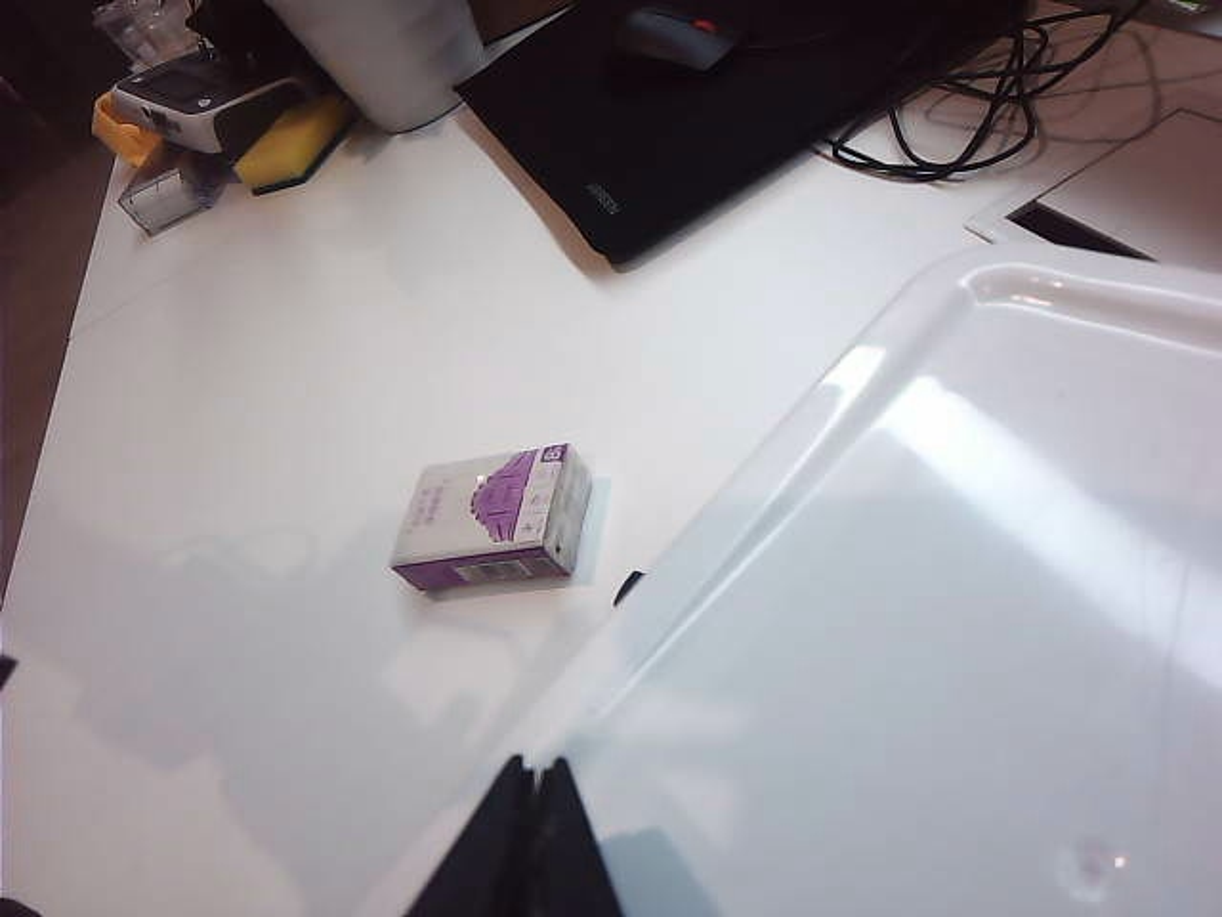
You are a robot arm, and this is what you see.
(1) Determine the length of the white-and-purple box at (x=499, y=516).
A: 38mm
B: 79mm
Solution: B: 79mm
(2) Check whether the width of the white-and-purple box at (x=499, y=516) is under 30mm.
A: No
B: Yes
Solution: A: No
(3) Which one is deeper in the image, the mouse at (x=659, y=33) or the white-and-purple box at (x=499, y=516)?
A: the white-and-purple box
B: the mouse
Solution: B: the mouse
